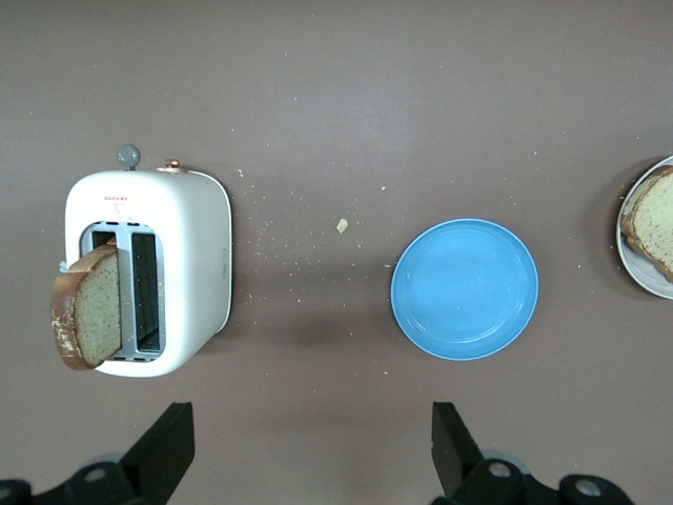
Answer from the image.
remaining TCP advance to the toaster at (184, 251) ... 26.3cm
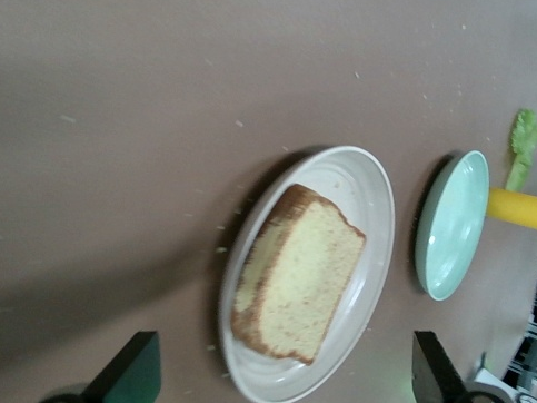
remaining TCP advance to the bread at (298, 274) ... 10.5cm
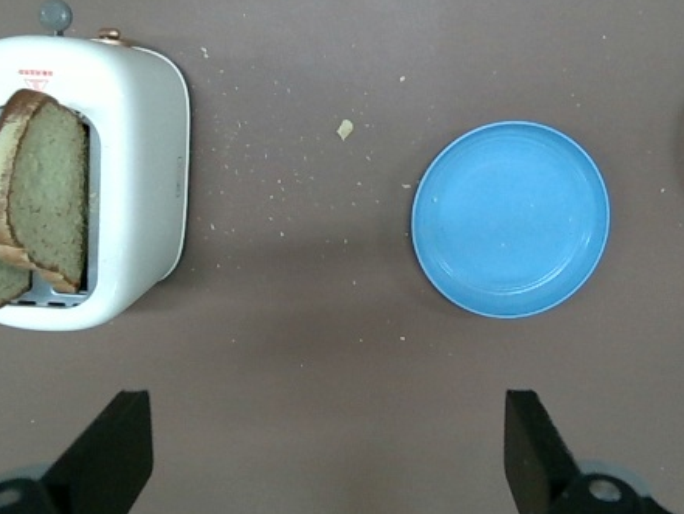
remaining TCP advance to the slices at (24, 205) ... 20.5cm
